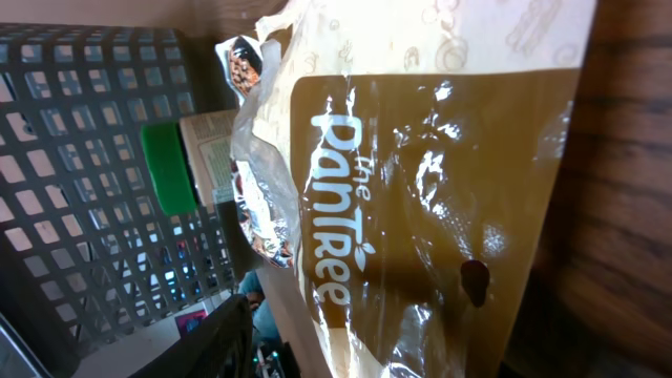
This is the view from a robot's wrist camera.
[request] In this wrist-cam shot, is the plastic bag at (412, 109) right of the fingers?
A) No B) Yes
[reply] B) Yes
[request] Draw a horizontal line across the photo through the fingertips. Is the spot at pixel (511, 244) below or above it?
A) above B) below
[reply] A) above
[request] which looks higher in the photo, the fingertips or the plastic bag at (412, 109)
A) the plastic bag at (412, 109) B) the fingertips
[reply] A) the plastic bag at (412, 109)
